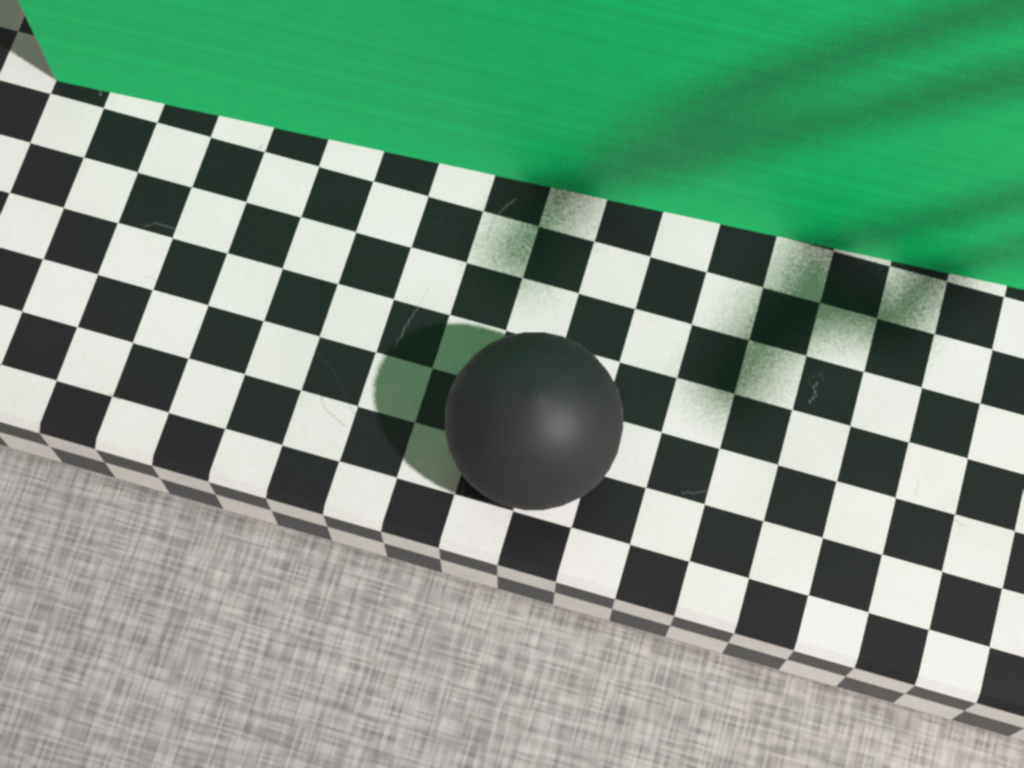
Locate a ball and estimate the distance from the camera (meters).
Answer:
[534, 421], 0.409 meters

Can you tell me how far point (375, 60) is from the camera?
0.428 metres

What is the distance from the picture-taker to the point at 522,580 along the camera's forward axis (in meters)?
0.449

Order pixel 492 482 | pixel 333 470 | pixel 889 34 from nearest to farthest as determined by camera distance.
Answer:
pixel 889 34, pixel 492 482, pixel 333 470

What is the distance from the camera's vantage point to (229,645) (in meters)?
1.194

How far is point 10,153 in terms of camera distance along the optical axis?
0.472m

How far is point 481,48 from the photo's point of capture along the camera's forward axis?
41.1 cm

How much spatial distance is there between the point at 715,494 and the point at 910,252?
0.076 meters

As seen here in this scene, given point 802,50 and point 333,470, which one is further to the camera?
point 333,470

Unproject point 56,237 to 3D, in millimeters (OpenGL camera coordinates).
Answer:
(-112, 36, -465)

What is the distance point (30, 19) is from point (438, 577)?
2.594ft

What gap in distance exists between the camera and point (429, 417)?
45.1 centimetres

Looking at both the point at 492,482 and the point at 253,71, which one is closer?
the point at 492,482

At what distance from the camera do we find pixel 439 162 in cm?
47.1

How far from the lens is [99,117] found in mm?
476

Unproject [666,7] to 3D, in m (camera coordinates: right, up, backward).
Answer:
(0.031, 0.075, -0.377)

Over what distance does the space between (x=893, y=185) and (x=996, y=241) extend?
33mm

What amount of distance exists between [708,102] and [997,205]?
71mm
